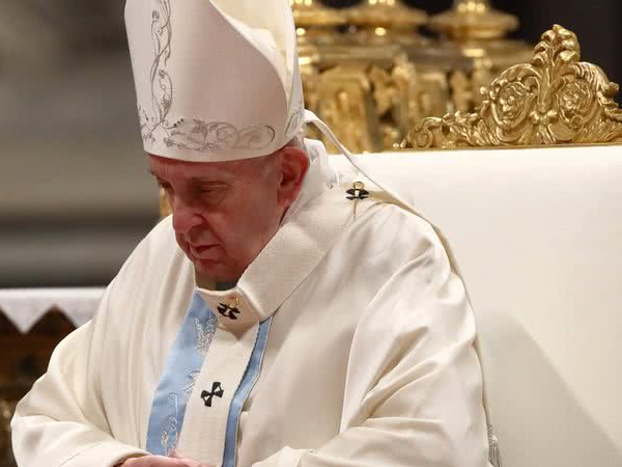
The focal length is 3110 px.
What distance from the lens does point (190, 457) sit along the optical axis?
5.28 meters

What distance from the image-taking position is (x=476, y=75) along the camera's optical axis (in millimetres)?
12555

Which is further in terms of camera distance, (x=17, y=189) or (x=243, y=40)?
(x=17, y=189)

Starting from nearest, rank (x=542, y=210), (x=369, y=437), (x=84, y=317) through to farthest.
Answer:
(x=369, y=437) < (x=542, y=210) < (x=84, y=317)

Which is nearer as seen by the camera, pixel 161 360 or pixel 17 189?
pixel 161 360

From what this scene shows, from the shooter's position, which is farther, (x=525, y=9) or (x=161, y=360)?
(x=525, y=9)

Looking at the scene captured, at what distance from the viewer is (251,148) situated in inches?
203

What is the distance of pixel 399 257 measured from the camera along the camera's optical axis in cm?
529

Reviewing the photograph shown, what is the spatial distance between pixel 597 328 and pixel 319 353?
2.02 ft

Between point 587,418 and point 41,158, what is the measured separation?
1305 cm

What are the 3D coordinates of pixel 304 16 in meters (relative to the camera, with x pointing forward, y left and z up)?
(12.01, 0.03, 0.84)

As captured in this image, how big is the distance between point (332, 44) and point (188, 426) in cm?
679

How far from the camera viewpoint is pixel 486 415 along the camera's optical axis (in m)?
5.12

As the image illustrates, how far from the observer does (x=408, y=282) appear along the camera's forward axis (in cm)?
517

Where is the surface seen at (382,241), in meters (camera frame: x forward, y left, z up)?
(5.37, -0.12, -0.01)

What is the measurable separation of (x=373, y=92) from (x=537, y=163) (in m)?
6.26

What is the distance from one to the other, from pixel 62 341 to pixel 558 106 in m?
1.08

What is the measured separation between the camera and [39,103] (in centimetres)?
1853

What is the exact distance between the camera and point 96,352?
584cm

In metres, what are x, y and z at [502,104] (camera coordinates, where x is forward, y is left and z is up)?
(6.33, -0.39, 0.26)

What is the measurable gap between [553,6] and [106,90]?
5596mm

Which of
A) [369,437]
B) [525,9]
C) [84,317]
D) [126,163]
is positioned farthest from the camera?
[126,163]

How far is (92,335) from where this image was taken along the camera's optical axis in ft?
19.3
